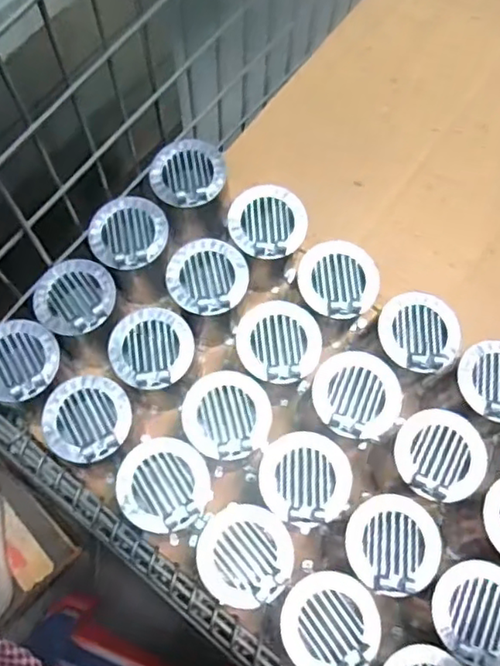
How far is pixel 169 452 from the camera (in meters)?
0.594

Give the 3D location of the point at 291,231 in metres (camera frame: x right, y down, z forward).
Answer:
(0.045, -0.110, 0.662)

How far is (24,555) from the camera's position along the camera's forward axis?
0.917 metres

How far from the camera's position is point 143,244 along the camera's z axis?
657 mm

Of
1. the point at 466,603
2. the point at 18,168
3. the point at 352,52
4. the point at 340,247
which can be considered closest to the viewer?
the point at 466,603

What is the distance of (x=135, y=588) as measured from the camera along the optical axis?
1011 millimetres

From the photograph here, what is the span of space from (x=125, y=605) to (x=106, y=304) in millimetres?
610

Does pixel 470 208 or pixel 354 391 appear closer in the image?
pixel 354 391

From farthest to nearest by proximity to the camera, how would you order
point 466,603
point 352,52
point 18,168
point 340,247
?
point 352,52
point 18,168
point 340,247
point 466,603

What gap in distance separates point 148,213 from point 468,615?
506 millimetres

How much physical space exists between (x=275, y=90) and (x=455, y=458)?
552 millimetres

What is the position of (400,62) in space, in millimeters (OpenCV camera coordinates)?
(214, -385, 868)

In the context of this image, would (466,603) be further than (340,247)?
No

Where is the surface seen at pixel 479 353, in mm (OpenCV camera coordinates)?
(237, 21, 640)

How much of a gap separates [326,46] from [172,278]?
0.462 meters

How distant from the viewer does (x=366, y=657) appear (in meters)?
0.532

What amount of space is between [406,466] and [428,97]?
0.537 m

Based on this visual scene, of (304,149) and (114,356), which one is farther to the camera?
(304,149)

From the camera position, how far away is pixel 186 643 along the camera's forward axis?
97.6 cm

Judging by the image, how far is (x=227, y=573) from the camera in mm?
556

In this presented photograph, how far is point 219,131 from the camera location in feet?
2.658

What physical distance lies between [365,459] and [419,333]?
6.34 inches

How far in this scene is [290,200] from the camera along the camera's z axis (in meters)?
0.676
